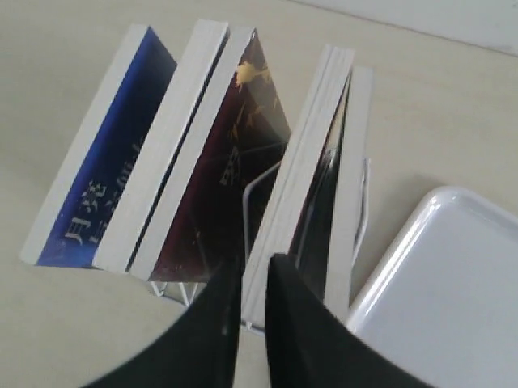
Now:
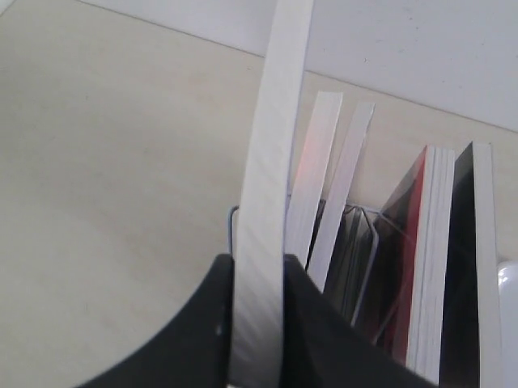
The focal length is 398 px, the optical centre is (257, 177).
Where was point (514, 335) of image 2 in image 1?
[446, 263]
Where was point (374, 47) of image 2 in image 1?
out of view
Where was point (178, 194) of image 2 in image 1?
hidden
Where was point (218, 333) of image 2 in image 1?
on the gripper
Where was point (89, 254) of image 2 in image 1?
[16, 204]
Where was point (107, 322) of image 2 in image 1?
[38, 271]
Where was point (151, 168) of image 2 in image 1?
[74, 108]
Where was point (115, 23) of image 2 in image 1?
out of view
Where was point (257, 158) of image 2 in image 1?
moved
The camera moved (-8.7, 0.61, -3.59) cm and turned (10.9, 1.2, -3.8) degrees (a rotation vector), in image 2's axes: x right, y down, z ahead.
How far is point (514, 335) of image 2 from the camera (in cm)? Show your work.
Same point in image 1: (446, 263)
Lens distortion: small
With the camera's turn undone = (446, 263) rotated by (-10.9, -1.2, 3.8) degrees = (439, 359)
Parallax in x = 439 - 514 = -75 px
Pixels from centre = 439 - 257 = 182 px
Depth = (focal length · move right - pixels from centre · move ahead) / parallax = (398 · (-8.7) - 182 · (-3.59)) / (-75) = (-3462.6 - (-653.38)) / (-75) = -2809.22 / (-75) = 37.5 cm
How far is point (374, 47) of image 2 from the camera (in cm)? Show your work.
Same point in image 1: out of view, so can't triangulate
Estimated depth ≈ 46.1 cm
